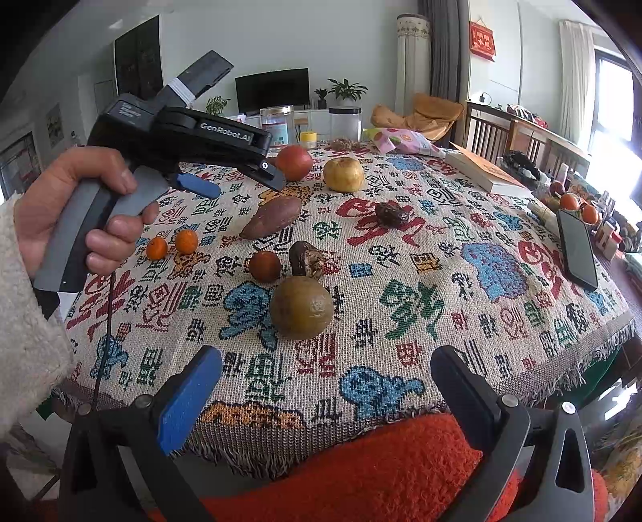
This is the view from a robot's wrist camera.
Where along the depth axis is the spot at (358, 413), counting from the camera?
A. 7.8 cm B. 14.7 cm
B
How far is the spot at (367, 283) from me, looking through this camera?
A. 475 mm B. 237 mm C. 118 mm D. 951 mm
B
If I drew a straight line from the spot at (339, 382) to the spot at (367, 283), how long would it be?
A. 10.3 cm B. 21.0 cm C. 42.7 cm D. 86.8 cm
A
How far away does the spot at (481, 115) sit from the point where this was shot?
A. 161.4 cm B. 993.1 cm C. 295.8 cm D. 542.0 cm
A
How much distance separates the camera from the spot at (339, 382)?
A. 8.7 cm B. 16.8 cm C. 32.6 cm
B
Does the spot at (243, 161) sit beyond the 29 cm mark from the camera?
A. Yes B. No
B
